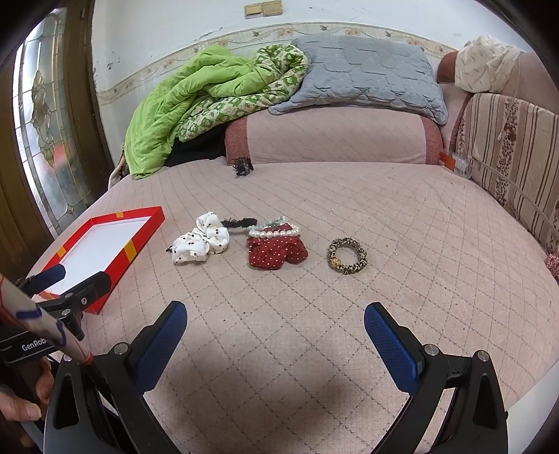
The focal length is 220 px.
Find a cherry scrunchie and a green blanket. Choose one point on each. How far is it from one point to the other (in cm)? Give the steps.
Cherry scrunchie: pixel (268, 254), depth ≈ 26.4 cm
Green blanket: pixel (218, 87), depth ≈ 61.8 cm
Gap across the image ≈ 61.5 cm
Depth gap = 61.8 − 26.4 = 35.4 cm
Distance = √(gap across the image² + depth gap²) = √(61.5² + 35.4²) = 71.0 cm
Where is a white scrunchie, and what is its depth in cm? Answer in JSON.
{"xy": [208, 237], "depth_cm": 29.9}
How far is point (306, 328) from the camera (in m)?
0.19
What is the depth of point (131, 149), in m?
0.68
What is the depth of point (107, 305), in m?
0.23
